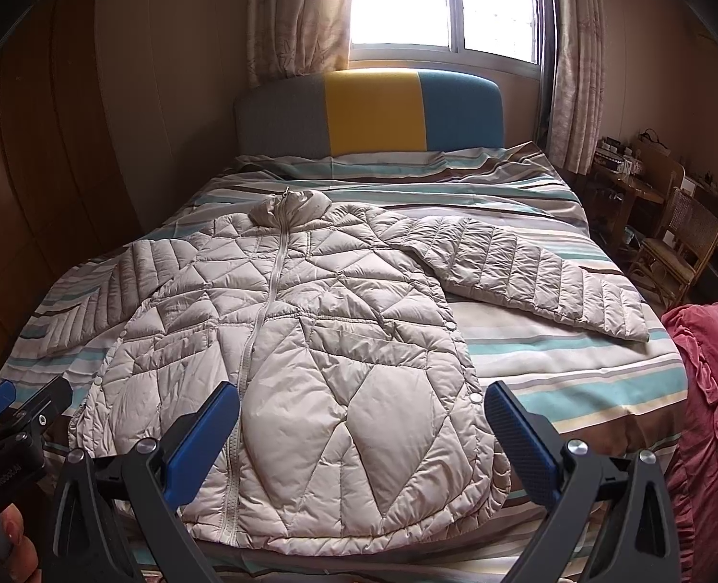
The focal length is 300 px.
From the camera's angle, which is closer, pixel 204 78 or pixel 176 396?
pixel 176 396

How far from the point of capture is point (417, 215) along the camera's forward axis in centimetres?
60.8

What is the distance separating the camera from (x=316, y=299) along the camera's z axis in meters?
0.378

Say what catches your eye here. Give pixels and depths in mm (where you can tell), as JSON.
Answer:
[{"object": "curtained window", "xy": [442, 16]}, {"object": "striped bedsheet", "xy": [576, 365], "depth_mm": 315}]

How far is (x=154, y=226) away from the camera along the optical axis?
1587 millimetres

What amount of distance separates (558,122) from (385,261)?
4.577ft

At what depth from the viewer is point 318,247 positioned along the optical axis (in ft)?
1.691

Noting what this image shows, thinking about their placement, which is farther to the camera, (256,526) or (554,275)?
(554,275)

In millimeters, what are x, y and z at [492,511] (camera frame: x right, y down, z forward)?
(121, 198, 192)

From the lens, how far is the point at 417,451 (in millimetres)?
227

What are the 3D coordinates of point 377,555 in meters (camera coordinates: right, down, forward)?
(0.016, 0.233, 0.184)

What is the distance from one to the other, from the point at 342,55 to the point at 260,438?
1.387m

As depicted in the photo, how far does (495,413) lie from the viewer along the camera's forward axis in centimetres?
9.9

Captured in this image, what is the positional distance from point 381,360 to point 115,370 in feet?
1.220

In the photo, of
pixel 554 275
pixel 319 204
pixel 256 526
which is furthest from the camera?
pixel 319 204

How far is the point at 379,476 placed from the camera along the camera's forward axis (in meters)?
0.215

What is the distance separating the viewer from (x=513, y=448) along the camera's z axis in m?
0.080

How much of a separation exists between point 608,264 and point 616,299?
14.4 centimetres
